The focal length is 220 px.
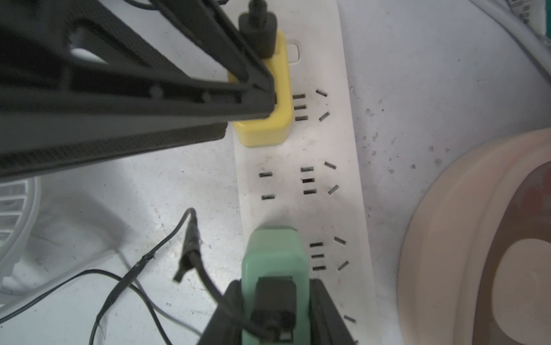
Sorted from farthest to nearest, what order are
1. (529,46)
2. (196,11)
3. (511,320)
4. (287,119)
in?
(529,46) → (511,320) → (287,119) → (196,11)

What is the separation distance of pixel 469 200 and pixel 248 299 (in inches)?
5.68

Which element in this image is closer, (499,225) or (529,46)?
(499,225)

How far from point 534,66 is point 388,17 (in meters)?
0.113

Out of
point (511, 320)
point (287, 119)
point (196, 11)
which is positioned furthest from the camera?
point (511, 320)

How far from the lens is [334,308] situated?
3.00 inches

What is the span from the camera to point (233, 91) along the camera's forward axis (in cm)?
7.9

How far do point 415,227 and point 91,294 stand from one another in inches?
9.07

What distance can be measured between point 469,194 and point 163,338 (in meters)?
0.223

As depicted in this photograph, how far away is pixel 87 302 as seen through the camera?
15.9 cm

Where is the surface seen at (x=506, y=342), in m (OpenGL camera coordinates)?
(0.135, -0.092, -0.127)

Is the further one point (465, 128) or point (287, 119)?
point (465, 128)

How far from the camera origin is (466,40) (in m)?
0.158

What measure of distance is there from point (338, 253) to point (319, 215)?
0.084ft

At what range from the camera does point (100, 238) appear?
16.0cm

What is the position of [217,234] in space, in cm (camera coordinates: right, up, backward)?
(-4.1, -4.1, -15.8)

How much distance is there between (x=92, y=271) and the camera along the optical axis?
15.9 centimetres

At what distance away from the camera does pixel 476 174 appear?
0.136 meters

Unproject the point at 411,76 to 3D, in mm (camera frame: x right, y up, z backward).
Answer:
(101, 67, -158)

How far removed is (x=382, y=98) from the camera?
158 mm

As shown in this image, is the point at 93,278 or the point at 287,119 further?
the point at 93,278

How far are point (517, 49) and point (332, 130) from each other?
15.6cm

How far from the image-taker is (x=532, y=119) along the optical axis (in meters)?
0.156
